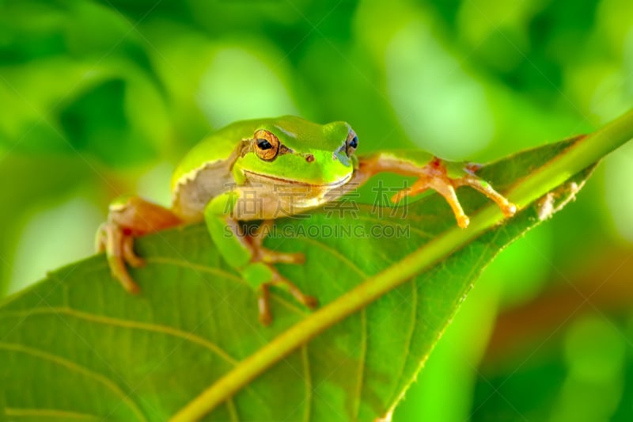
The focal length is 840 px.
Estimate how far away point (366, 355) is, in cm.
8.2
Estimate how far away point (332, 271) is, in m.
0.083
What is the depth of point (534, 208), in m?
0.077
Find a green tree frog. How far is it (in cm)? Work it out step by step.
Pixel: (271, 182)
Edge pixels: (100, 230), (473, 166)
Apparent span = √((473 - 100)² + (230 - 166)²) = 378 px
Actual span ≈ 4.2 cm
Depth = focal length · actual span / apparent span = 840 · 4.2 / 378 = 9.3 cm
